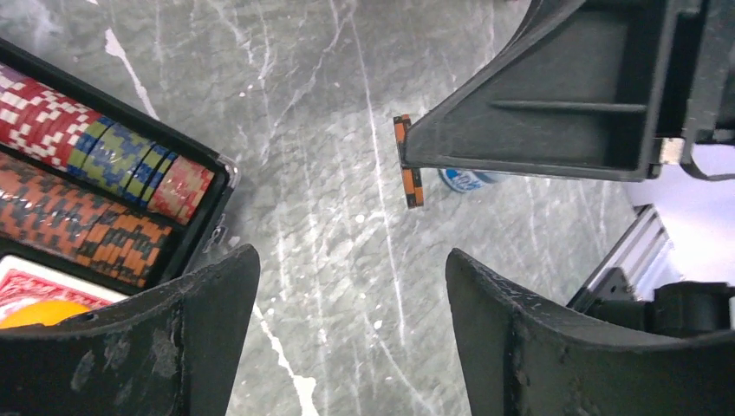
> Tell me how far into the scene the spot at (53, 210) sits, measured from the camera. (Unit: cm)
approx. 19.2 centimetres
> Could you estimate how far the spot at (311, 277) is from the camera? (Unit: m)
approx. 0.306 metres
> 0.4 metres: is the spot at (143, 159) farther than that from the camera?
no
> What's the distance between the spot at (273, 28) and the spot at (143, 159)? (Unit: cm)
approx. 18.5 centimetres
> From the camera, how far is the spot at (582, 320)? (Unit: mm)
approx. 79 millimetres
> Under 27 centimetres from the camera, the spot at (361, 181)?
no
